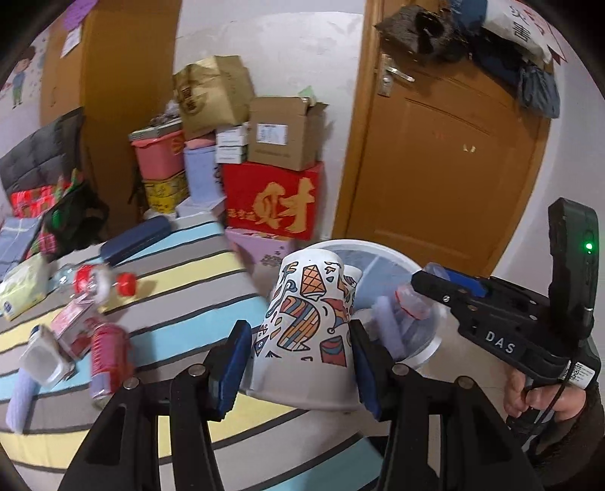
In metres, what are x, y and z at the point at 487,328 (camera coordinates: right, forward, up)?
(0.101, 0.092, -0.034)

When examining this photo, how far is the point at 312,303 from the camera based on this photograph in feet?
0.359

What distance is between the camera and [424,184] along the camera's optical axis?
797 mm

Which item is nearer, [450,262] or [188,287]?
[188,287]

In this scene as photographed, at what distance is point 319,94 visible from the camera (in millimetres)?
726

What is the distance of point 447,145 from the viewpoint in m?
0.670

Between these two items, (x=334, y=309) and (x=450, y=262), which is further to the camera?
(x=450, y=262)

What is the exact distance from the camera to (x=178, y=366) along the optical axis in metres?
0.199

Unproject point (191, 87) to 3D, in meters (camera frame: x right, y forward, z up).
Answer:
(-0.386, 0.584, 0.634)

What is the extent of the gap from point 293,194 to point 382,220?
15.83 inches

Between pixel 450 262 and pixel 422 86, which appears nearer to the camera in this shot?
pixel 422 86

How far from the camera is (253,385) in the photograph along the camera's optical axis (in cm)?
8.7

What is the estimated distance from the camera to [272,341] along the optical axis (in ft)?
0.324

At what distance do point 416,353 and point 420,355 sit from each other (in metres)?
0.019

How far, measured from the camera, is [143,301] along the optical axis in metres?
0.253

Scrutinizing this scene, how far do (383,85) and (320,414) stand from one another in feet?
3.038

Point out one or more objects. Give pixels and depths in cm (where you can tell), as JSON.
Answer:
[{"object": "white paper cup", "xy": [306, 314], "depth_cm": 10.5}, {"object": "red packet", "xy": [72, 317]}, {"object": "wooden door", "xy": [446, 151], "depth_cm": 68.5}, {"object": "striped bed", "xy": [182, 276], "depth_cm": 29.8}, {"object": "tissue pack", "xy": [23, 291]}, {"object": "small white tub", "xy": [42, 359]}]

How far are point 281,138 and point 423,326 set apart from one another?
2.339 ft
